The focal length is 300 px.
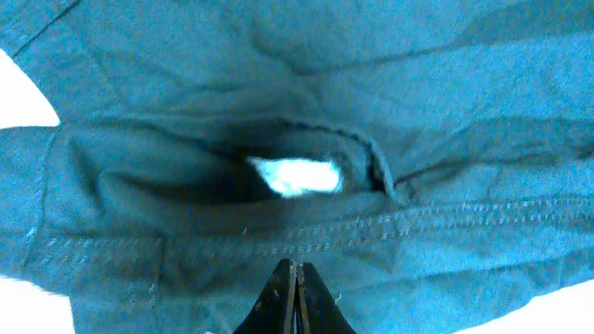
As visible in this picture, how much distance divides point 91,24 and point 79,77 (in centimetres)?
2.9

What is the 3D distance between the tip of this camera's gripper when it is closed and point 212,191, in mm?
88

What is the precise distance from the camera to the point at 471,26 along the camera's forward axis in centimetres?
16.3

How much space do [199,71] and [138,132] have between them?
0.05 meters

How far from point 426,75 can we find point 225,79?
0.11m

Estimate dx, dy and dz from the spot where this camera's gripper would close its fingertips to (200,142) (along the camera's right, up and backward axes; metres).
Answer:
(-0.052, 0.048, -0.068)

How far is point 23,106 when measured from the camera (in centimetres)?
16.6

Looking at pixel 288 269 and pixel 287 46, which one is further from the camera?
pixel 287 46

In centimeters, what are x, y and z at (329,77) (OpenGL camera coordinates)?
(1.7, 5.0, -16.6)

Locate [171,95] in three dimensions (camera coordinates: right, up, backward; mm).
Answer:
(-69, 40, -164)

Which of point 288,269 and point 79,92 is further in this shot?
point 79,92

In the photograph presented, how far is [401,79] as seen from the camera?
0.547 feet

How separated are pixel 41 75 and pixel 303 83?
0.14 metres

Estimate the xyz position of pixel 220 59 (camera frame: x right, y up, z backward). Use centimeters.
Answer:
(-4.2, 5.9, -16.3)

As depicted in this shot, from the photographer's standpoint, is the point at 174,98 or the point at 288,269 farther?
the point at 174,98

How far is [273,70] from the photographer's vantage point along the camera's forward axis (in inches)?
6.51

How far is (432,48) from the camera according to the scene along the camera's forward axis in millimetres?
164

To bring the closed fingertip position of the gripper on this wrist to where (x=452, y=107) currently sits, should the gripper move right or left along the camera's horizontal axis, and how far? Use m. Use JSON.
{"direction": "right", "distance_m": 0.088}

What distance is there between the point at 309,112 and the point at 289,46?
0.04m

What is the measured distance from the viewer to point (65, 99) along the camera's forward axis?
164 mm

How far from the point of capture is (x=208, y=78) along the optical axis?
163 mm

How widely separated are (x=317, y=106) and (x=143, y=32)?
0.10 metres

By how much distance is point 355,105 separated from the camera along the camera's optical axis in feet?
0.55

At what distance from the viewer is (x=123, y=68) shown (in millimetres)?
161

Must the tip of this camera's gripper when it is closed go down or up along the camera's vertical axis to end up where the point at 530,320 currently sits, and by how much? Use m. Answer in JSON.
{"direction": "down", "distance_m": 0.074}
